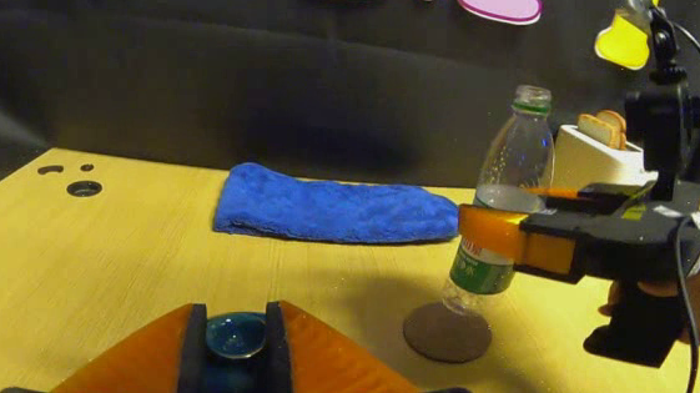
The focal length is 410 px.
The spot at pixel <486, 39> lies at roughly 51.7 cm from the camera.
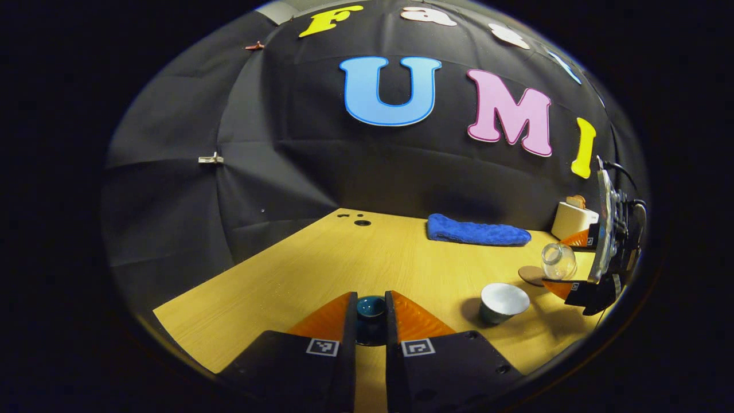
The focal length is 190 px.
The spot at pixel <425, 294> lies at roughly 24.9 cm from the camera.
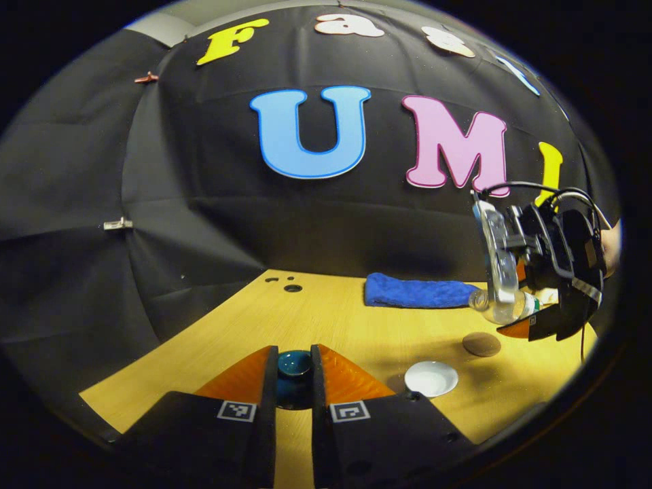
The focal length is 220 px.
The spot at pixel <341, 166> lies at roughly 54.0 cm from the camera.
